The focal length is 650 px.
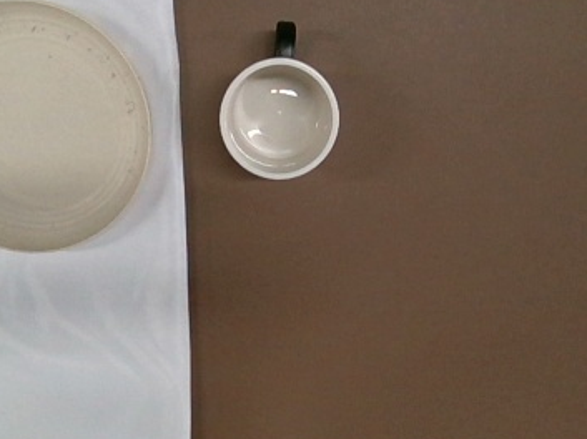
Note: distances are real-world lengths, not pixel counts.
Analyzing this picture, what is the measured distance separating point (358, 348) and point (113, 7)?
39.7 centimetres

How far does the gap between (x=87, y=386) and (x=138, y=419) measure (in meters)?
0.062

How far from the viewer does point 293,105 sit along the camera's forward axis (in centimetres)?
58.8

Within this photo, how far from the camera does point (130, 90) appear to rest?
580 mm

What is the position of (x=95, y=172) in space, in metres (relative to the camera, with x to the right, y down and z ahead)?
(-0.185, -0.044, 0.592)

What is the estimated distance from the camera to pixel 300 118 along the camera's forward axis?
0.590 m

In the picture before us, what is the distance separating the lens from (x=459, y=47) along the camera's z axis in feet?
1.931

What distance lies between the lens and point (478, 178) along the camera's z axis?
0.613 metres

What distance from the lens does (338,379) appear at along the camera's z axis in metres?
0.650

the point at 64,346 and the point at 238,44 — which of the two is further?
the point at 64,346

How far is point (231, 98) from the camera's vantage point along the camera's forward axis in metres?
0.556

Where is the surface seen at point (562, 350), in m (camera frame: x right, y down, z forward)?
(0.268, 0.130, 0.650)

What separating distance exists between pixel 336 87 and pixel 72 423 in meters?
0.427

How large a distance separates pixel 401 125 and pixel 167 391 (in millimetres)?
348

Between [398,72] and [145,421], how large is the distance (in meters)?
0.424

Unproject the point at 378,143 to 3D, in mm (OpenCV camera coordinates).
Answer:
(78, -70, 604)

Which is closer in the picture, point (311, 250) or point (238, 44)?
point (238, 44)

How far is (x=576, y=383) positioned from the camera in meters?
0.658

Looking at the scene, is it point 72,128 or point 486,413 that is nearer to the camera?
point 72,128

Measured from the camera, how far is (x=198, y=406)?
0.651m

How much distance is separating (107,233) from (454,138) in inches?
13.34
